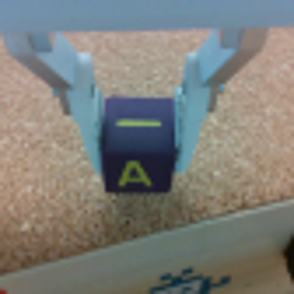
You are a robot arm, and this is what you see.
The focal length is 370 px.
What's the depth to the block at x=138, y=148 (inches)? About 7.2 inches
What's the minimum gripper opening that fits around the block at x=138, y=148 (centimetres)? About 3.5 centimetres
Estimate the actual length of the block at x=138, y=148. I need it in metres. About 0.051 metres
